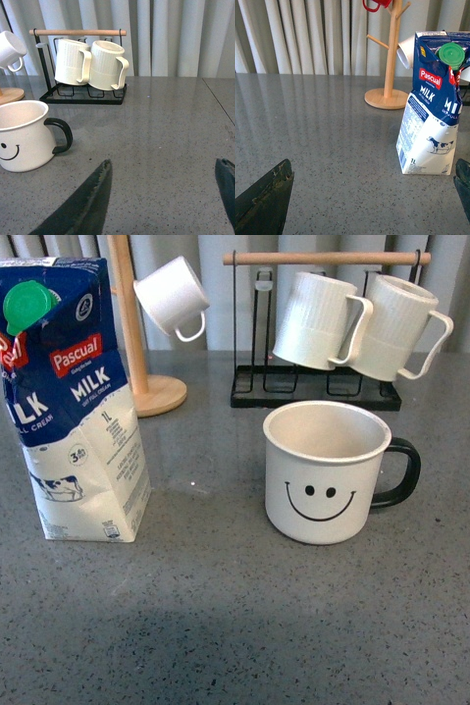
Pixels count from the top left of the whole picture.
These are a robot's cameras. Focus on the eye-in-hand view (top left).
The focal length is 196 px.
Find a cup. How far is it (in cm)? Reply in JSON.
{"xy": [19, 136], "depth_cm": 27.1}
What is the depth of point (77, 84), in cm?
48.3
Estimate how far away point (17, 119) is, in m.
0.329
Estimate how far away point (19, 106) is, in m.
0.328
